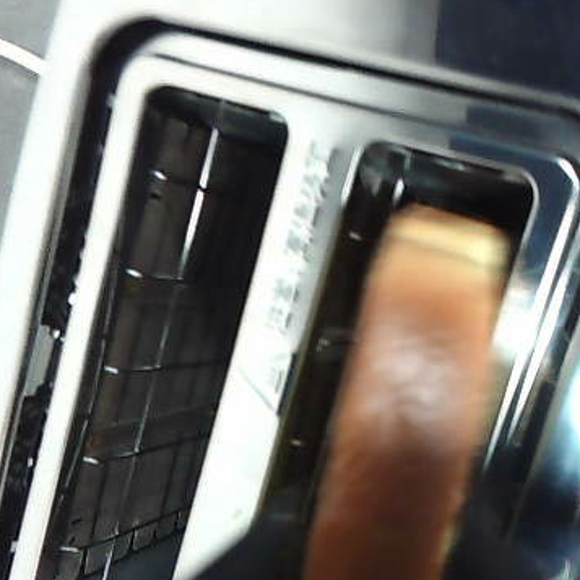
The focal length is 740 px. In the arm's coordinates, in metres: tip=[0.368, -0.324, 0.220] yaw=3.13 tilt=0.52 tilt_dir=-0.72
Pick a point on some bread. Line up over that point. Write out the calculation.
Bread: pixel (393, 465)
Spot straight below the gripper: (405, 493)
Gap right in the picture: about 0.018 m
Gap up in the picture: about 0.015 m
Picture right, in the arm's axes = (cos(yaw), sin(yaw)) = (cos(3.13), sin(3.13)) = (-1.000, 0.012)
Picture up, in the arm's axes = (-sin(yaw), cos(yaw)) = (-0.012, -1.000)
Move = gap right * picture right + gap up * picture up = 0.018 * (-1.000, 0.012) + 0.015 * (-0.012, -1.000) = (-0.018, -0.015) m
Goal = tip + move = (0.368, -0.324) + (-0.018, -0.015) = (0.350, -0.339) m
Distance to move = sqrt((-0.018)^2 + (-0.015)^2) = 0.023 m
Already lined up (within 0.02 m)? 0.023 >= 0.02, so no
